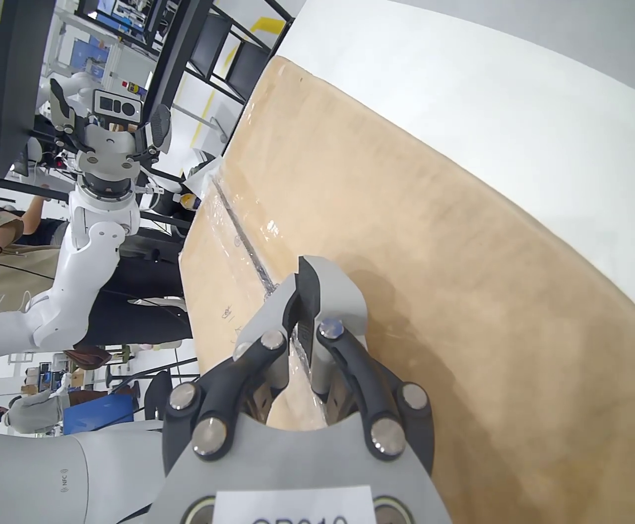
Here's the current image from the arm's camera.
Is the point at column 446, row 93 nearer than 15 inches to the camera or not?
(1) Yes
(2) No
1

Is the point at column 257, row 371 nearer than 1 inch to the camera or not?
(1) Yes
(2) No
2

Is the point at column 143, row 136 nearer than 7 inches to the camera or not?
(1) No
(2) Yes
1

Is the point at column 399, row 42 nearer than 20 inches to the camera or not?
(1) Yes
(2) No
1

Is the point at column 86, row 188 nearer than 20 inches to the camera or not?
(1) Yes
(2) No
1

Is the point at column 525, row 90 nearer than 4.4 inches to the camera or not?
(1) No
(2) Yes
1

